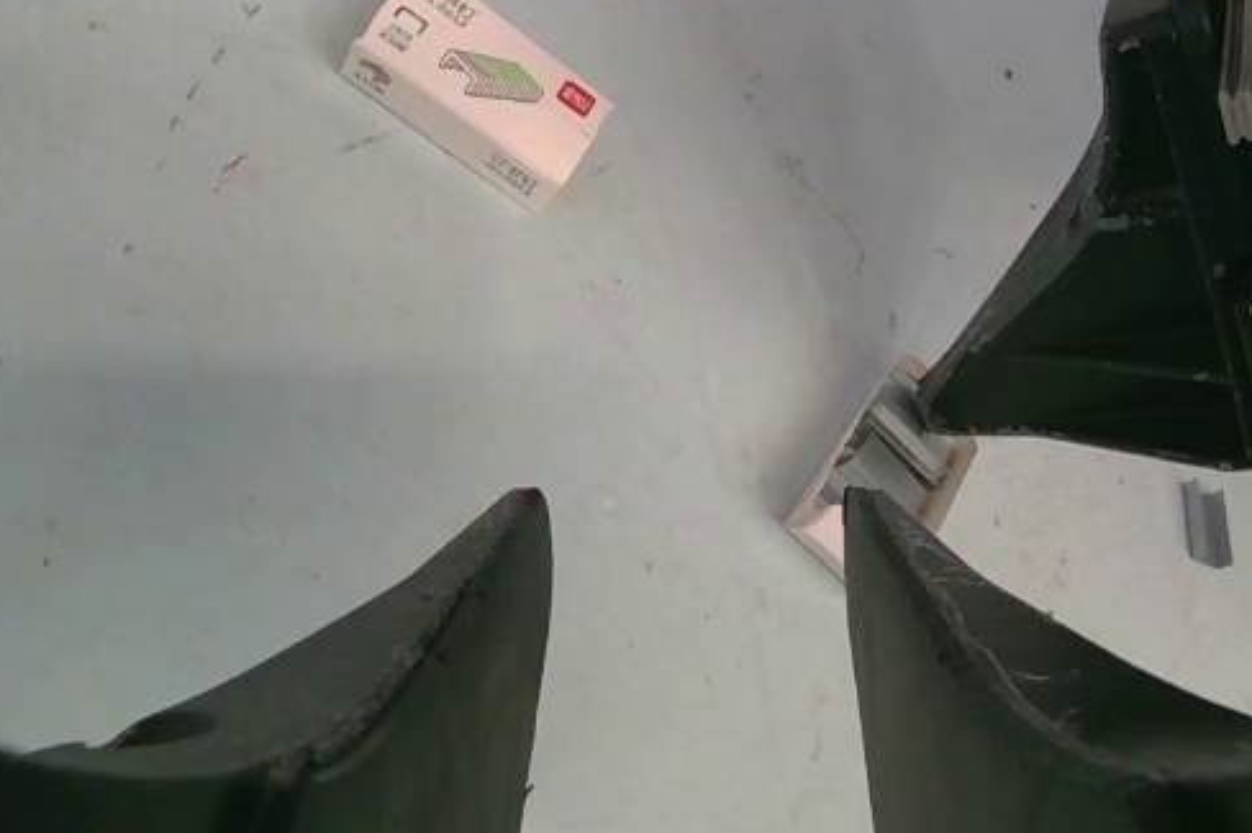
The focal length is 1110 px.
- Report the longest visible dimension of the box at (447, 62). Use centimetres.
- 5.3 cm
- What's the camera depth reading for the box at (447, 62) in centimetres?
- 24.4 cm
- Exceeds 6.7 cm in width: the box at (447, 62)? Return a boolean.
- false
